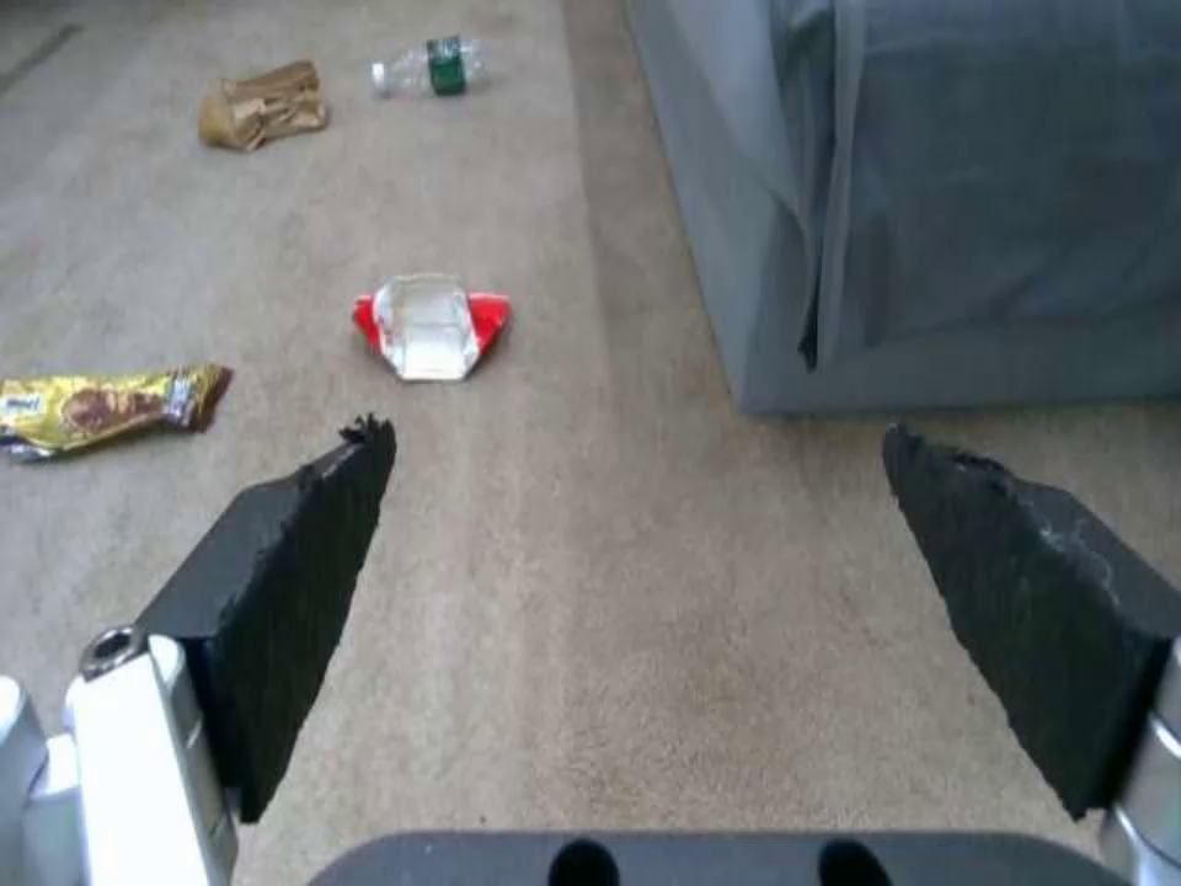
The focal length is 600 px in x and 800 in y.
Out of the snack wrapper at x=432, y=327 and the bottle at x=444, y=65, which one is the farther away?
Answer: the bottle
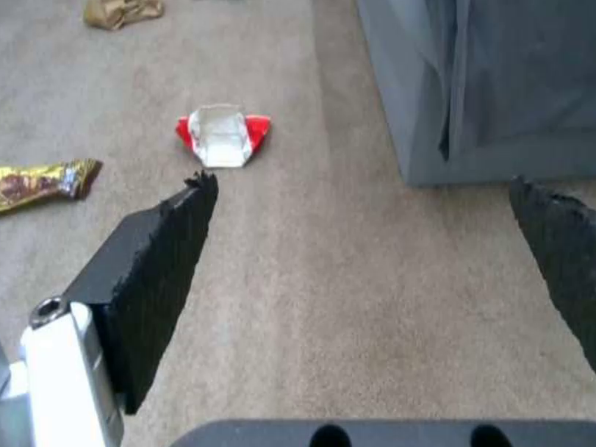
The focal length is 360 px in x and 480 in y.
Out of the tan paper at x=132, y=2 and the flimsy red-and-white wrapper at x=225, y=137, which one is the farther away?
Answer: the tan paper
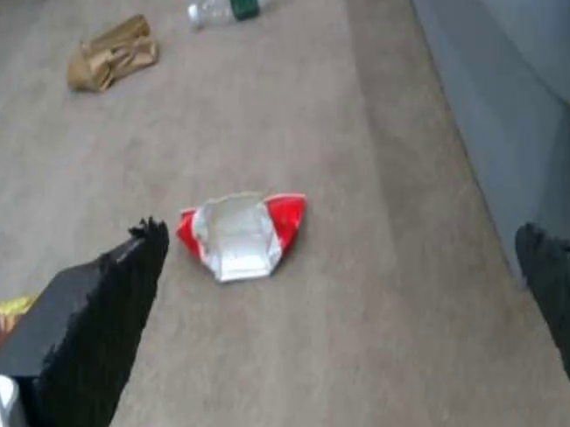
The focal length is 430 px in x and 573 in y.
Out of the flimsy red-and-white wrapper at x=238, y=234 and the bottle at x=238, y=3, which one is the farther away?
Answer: the bottle
